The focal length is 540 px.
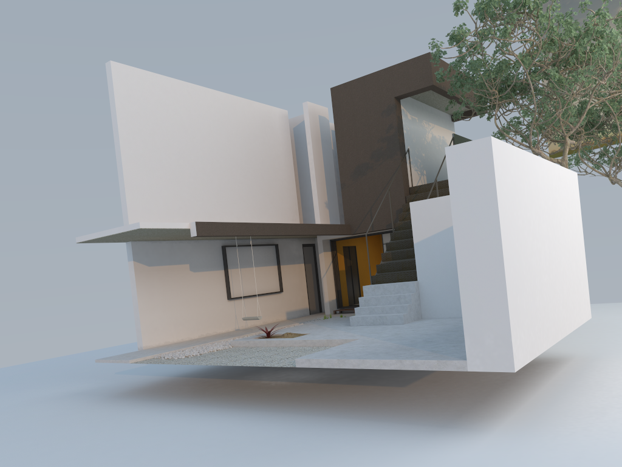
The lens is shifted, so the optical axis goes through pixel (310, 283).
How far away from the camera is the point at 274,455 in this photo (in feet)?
18.4

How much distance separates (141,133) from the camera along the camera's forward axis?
36.5ft

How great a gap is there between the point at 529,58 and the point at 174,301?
8285mm

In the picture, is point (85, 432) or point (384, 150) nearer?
point (85, 432)

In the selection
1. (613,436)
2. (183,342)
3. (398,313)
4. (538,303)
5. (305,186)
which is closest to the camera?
(613,436)

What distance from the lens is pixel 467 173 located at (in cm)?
548

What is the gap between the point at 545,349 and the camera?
633 centimetres

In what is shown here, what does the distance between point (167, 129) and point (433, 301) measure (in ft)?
22.2

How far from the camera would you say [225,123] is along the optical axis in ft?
43.0

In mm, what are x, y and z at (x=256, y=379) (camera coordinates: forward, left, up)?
(9965, 1010, -1773)

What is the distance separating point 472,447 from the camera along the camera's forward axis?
5.20 metres

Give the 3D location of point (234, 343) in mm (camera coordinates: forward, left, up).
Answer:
(10018, 1435, -1101)

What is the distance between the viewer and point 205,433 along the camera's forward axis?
6687 millimetres

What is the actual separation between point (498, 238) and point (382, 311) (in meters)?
4.97

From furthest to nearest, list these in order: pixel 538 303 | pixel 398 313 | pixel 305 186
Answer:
1. pixel 305 186
2. pixel 398 313
3. pixel 538 303

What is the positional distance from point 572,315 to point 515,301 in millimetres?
2625

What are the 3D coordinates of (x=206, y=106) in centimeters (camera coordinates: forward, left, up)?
(1267, 246, 420)

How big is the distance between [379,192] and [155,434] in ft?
27.1

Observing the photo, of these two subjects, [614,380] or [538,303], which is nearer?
[538,303]

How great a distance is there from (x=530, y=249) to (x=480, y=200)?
1159 millimetres

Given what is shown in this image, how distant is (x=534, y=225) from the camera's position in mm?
6336

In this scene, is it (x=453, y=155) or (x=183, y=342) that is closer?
(x=453, y=155)

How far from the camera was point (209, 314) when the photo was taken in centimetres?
1224
